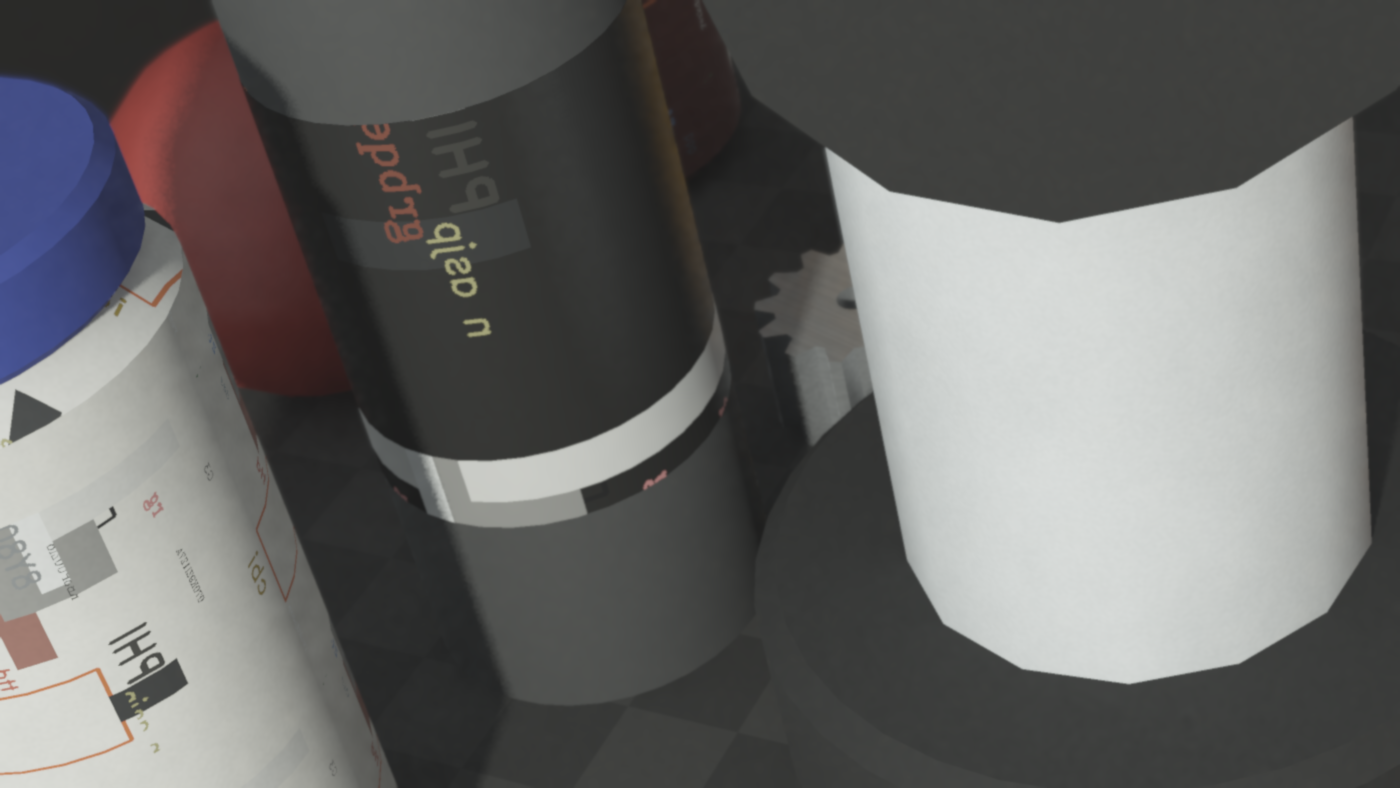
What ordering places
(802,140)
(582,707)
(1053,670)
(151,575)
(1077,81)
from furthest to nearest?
(802,140) > (582,707) > (1053,670) > (151,575) > (1077,81)

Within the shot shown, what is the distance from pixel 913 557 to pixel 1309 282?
0.08 m

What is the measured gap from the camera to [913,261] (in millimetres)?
311

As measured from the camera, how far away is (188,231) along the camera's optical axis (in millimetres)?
449

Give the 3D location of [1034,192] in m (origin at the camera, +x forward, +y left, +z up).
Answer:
(0.274, -0.037, 0.022)

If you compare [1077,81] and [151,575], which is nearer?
[1077,81]

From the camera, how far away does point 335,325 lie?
1.243ft

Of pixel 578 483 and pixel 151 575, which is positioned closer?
pixel 151 575

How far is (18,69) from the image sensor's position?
3.231 feet

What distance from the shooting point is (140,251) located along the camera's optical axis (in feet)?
1.01

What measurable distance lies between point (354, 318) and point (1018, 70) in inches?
5.45

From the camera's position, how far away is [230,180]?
1.462ft

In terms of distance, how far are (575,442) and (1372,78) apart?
14.9 cm

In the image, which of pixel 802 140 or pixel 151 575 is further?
pixel 802 140

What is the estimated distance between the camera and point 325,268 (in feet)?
1.21

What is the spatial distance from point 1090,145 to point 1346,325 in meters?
0.07

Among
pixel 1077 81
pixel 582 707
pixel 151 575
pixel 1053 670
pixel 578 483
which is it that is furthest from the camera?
pixel 582 707

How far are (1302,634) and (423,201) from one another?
0.14 metres

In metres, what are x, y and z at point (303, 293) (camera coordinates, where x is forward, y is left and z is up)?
(0.450, 0.072, 0.018)

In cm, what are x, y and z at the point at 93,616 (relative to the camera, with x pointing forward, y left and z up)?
(30.5, 7.5, -2.7)

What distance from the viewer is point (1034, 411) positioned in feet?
1.03

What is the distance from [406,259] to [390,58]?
0.03 metres

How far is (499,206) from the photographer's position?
35.0 centimetres
